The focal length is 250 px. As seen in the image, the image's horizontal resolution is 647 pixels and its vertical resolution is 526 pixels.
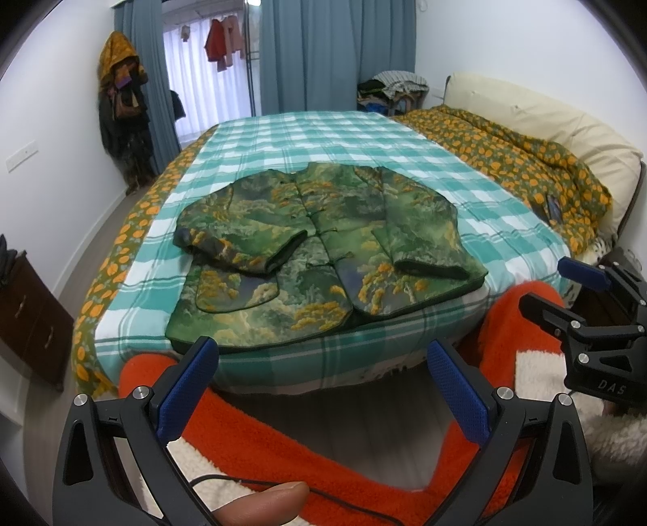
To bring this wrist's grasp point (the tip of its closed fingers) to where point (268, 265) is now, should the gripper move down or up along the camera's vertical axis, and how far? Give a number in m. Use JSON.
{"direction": "up", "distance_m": 0.040}

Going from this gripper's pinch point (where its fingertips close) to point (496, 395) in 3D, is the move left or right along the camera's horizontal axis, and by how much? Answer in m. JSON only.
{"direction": "right", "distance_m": 0.063}

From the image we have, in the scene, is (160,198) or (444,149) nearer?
(160,198)

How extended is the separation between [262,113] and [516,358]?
2757mm

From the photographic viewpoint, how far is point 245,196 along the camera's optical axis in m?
0.64

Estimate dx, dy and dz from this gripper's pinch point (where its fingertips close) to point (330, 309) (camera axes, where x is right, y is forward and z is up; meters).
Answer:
(0.013, 0.214, -0.022)

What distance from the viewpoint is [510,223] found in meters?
0.59

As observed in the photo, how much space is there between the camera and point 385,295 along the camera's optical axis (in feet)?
1.18

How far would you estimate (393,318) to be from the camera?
36.8 cm

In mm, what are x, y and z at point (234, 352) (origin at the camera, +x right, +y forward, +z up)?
(-120, 317, -115)

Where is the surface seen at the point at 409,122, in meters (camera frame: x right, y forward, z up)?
(0.630, 1.489, 1.046)

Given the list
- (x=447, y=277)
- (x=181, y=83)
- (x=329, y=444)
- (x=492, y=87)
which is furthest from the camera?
(x=181, y=83)

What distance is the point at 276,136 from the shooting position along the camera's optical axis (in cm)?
117.0

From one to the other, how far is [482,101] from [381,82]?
1377 mm

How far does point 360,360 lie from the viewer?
1.239ft

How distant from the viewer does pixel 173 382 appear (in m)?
0.07

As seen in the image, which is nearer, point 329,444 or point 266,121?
point 329,444

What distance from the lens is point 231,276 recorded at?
0.41 metres

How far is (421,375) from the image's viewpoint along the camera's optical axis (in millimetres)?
753

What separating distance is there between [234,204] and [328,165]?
0.33 meters

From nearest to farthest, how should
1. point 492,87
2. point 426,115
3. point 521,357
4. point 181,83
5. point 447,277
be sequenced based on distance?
point 521,357
point 447,277
point 492,87
point 426,115
point 181,83

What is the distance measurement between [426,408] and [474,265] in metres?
0.53

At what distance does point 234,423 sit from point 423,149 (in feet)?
4.18

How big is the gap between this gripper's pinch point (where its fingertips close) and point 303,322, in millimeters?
211

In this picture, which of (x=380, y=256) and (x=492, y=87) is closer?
(x=380, y=256)

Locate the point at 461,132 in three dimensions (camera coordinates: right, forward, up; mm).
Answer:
(800, 1099, 778)

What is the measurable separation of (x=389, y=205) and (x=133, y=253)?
2.099ft
